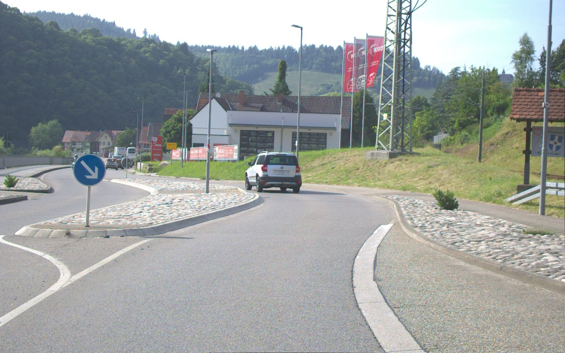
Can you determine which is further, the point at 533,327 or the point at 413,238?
the point at 413,238

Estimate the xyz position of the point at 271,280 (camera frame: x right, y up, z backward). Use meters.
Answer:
(-0.11, -1.28, -12.07)

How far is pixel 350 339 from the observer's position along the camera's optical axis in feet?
27.6

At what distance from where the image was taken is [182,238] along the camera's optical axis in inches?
698

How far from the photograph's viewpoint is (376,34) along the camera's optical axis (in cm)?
6080

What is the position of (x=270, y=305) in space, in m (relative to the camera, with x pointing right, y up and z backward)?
(-0.10, -1.33, -10.17)

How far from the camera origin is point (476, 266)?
45.1 feet

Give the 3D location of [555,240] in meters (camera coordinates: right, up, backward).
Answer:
(4.44, -1.09, -16.28)

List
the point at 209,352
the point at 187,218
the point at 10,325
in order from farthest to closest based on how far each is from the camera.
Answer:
the point at 187,218, the point at 10,325, the point at 209,352

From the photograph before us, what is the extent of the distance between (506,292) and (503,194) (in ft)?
65.6

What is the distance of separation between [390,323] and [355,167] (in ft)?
136

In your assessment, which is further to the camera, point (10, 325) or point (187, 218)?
point (187, 218)

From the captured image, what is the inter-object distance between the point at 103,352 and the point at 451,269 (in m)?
6.53

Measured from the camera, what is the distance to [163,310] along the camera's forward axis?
387 inches

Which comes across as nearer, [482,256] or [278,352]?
[278,352]

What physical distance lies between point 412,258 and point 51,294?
5.71 m

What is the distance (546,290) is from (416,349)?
399cm

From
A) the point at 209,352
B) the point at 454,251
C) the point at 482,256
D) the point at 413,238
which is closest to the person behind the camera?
the point at 209,352

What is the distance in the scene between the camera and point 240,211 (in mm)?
25182

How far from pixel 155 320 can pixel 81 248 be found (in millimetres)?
6891

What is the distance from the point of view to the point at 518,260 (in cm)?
1341

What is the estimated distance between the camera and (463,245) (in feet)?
52.0

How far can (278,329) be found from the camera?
8784 millimetres
